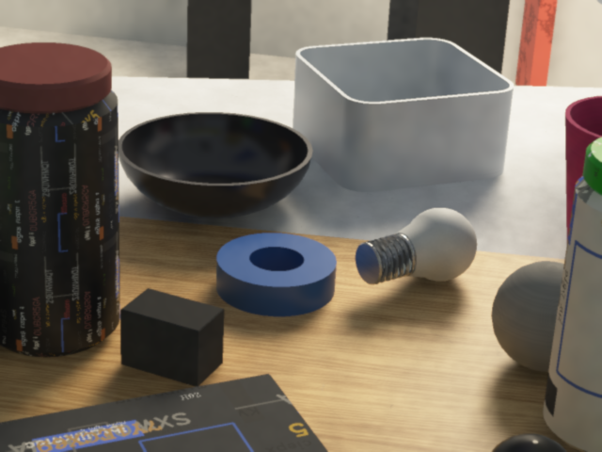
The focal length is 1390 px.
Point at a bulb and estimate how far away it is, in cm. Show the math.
Location: (420, 250)
Edges: (357, 249), (476, 242)
Span in pixels = sqrt((476 - 357)**2 + (249 - 242)**2) = 119 px
Real span ~ 7.2 cm
Depth = focal length * real span / span in pixels = 1390 * 7.2 / 119 = 84.1 cm
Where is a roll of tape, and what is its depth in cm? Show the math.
Location: (276, 274)
Edges: (216, 274), (335, 274)
Span in pixels = 335 - 216 = 119 px
Real span ~ 6.8 cm
Depth = focal length * real span / span in pixels = 1390 * 6.8 / 119 = 79.4 cm
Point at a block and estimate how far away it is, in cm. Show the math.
Location: (171, 336)
Edges: (120, 323), (222, 351)
Span in pixels = sqrt((222 - 120)**2 + (351 - 323)**2) = 106 px
Real span ~ 5.5 cm
Depth = focal length * real span / span in pixels = 1390 * 5.5 / 106 = 72.1 cm
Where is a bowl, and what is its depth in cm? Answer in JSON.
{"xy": [214, 161], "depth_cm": 95.6}
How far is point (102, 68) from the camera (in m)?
0.69
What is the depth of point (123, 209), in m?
0.90
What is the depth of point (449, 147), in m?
0.96
